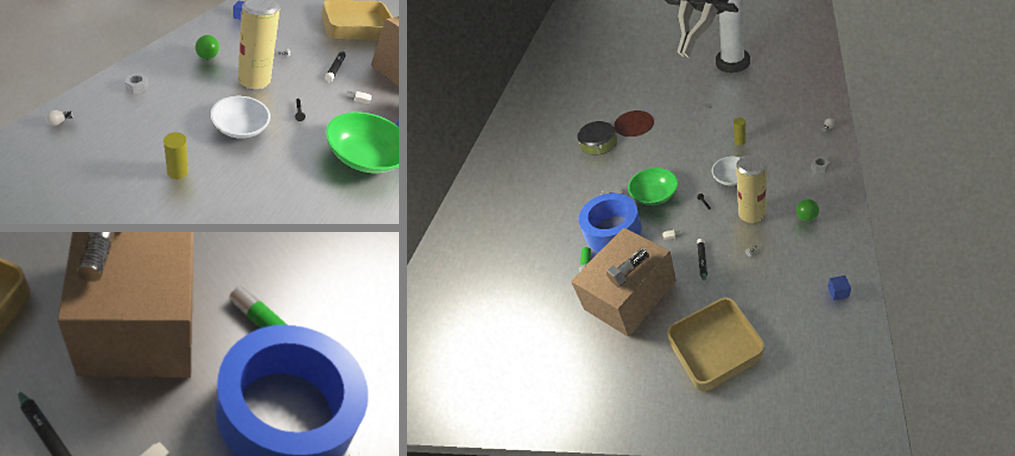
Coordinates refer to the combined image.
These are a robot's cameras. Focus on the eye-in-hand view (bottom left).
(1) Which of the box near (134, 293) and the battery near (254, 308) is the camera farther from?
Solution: The battery.
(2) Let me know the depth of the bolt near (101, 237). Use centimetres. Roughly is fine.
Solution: 46 cm.
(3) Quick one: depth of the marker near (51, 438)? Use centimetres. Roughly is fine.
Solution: 48 cm.
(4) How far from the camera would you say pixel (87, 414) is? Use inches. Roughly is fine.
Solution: 20 in.
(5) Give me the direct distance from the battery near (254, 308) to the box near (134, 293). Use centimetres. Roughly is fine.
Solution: 13 cm.
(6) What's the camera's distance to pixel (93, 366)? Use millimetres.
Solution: 506 mm.
